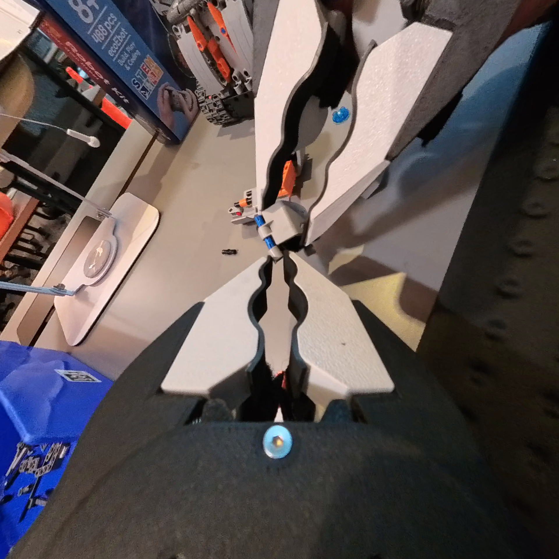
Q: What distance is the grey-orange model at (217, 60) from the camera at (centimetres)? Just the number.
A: 25.0
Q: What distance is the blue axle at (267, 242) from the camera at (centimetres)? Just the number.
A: 14.8
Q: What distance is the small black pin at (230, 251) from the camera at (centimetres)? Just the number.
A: 23.6
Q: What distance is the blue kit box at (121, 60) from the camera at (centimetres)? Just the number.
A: 29.1
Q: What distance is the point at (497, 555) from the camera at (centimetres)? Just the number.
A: 3.6
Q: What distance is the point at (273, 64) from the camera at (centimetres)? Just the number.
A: 10.8
